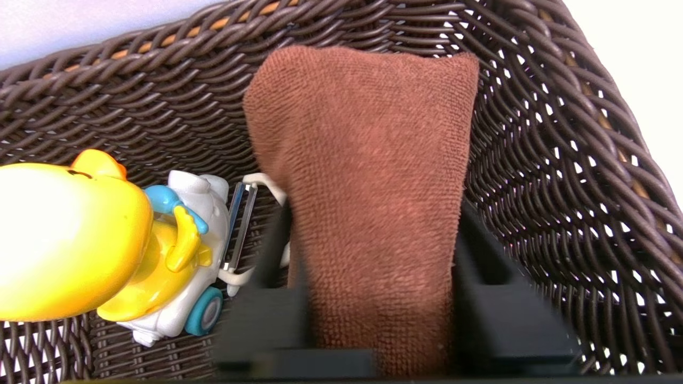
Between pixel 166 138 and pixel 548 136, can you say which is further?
pixel 166 138

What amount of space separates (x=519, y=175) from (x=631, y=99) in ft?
0.46

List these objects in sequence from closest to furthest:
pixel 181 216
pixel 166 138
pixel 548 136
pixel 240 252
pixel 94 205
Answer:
pixel 94 205
pixel 548 136
pixel 181 216
pixel 166 138
pixel 240 252

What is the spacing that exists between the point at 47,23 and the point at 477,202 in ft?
0.69

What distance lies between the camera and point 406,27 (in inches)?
6.07

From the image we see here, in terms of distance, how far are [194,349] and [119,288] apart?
0.298 ft

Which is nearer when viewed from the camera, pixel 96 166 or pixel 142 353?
pixel 96 166

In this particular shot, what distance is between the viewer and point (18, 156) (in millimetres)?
166

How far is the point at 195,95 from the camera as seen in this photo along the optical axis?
0.16 m

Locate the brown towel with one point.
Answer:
(368, 176)

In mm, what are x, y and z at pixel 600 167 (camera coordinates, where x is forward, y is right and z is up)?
(114, 88, 7)

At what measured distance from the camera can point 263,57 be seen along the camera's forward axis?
5.95 inches

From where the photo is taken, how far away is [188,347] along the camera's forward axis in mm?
194

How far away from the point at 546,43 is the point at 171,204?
16.6cm

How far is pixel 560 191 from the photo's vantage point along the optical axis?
0.13 m

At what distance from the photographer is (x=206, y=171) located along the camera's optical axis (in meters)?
0.21

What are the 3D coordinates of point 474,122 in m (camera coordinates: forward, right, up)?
(0.172, 0.068, 0.033)

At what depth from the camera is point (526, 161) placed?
0.473 feet
